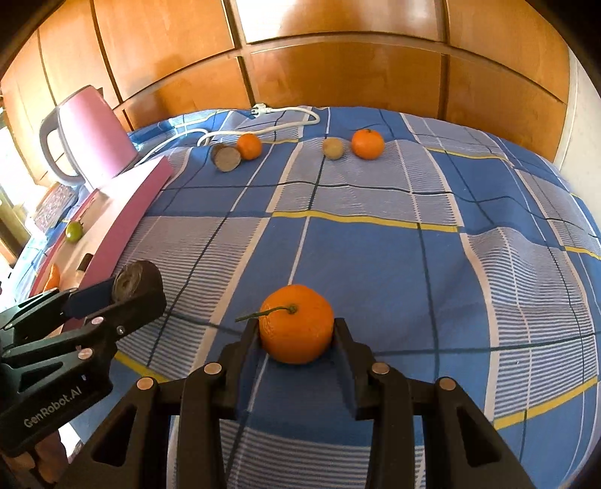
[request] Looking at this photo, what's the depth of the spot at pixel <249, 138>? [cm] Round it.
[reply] Around 26 cm.
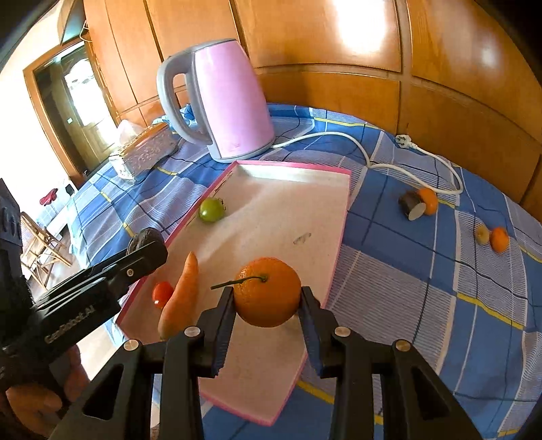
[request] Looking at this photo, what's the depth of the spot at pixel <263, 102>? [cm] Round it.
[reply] Around 33 cm.
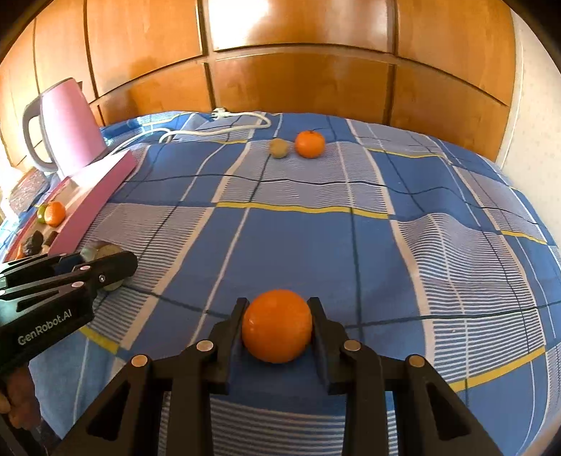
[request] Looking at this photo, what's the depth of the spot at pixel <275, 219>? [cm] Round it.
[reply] Around 19 cm.
